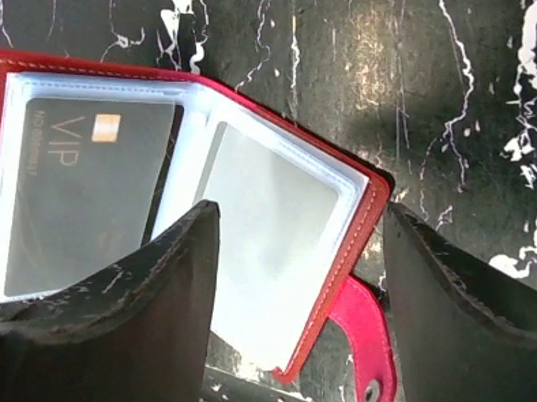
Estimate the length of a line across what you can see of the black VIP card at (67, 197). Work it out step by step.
True size ≈ 5.3 cm
Endpoints: (17, 191), (155, 208)
Size in pixels = √((155 - 17)² + (208 - 191)²) = 139 px
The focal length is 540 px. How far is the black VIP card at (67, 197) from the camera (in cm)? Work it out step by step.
Depth = focal length × true size / size in pixels = 540 × 5.3 / 139 = 20.6 cm
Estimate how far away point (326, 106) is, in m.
0.186
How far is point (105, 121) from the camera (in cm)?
18.4
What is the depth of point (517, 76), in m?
0.156
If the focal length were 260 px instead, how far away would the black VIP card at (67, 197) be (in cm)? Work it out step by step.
Depth = focal length × true size / size in pixels = 260 × 5.3 / 139 = 9.9 cm
